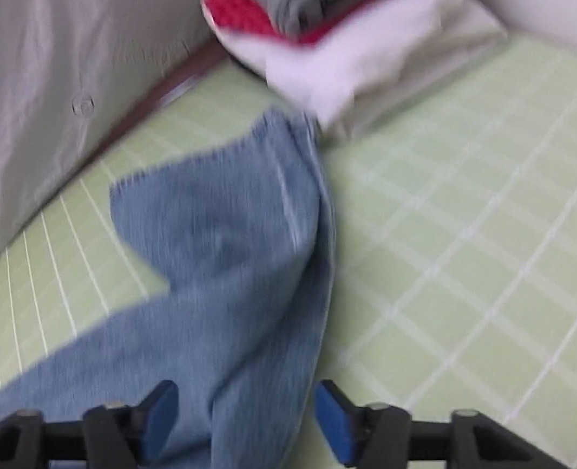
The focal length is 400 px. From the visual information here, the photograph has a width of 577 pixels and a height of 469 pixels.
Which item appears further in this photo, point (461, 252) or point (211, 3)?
point (211, 3)

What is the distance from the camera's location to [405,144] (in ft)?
1.065

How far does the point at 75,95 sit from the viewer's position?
0.461 m

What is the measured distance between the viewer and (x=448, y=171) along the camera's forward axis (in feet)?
0.950

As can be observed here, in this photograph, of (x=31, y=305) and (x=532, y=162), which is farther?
(x=31, y=305)

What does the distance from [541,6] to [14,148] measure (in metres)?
0.685

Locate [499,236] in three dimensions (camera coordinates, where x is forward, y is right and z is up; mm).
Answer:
(239, 138, 2)

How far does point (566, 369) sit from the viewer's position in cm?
17.1

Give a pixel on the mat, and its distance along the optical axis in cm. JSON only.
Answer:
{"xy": [486, 249], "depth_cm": 23.7}

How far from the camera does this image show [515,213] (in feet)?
0.808

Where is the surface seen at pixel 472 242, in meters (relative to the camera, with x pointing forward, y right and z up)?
(0.243, 0.119, -0.002)

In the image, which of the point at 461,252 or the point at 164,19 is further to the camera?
the point at 164,19

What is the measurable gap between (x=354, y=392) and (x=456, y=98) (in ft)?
0.933

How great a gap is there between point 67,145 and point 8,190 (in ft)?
0.349

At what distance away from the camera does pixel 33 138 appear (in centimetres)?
45.5

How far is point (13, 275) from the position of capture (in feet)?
1.409

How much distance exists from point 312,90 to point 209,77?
291 mm

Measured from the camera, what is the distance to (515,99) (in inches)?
12.59
